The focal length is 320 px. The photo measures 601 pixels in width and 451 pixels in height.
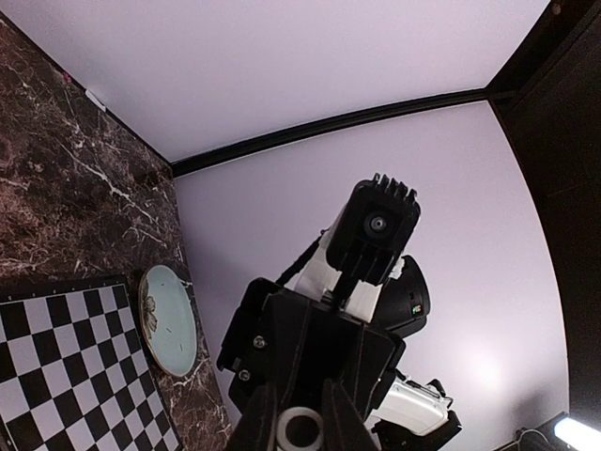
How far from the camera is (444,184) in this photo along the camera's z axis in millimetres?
789

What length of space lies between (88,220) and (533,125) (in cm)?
315.6

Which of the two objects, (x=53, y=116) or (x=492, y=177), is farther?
(x=492, y=177)

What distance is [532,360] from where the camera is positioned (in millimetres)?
656

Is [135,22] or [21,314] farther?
[135,22]

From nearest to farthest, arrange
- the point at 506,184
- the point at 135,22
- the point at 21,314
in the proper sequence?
the point at 21,314 → the point at 135,22 → the point at 506,184

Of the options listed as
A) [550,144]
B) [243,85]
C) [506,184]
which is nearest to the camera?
[243,85]

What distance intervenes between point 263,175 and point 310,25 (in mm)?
429

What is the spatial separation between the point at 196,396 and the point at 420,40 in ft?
2.784

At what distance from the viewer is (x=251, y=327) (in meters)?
0.179

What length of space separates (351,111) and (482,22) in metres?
0.416

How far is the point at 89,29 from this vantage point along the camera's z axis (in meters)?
0.338

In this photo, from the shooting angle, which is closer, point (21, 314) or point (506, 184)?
point (21, 314)

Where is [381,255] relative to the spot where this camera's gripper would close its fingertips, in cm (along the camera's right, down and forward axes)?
(4.3, -4.0, 6.9)

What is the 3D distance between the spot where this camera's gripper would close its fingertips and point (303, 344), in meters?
0.046

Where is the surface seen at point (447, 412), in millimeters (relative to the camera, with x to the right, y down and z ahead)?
(215, 257, 360)

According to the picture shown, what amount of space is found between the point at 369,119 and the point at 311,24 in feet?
1.304

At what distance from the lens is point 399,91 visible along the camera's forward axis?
2.513ft

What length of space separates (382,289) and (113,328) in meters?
0.327

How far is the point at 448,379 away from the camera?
678mm

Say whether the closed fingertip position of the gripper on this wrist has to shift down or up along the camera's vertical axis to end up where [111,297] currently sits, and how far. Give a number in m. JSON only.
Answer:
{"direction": "down", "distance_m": 0.038}

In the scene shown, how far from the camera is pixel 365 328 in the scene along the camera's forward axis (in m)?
0.162

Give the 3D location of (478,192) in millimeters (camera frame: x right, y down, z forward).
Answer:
(506, -94, 774)

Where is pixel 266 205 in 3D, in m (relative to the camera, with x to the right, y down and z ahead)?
(-0.066, -0.055, 0.821)

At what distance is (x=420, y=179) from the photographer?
0.797 metres

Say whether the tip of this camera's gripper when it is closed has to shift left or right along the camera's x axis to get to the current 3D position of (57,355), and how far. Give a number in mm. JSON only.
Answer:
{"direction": "left", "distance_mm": 234}

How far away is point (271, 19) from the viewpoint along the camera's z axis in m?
0.444
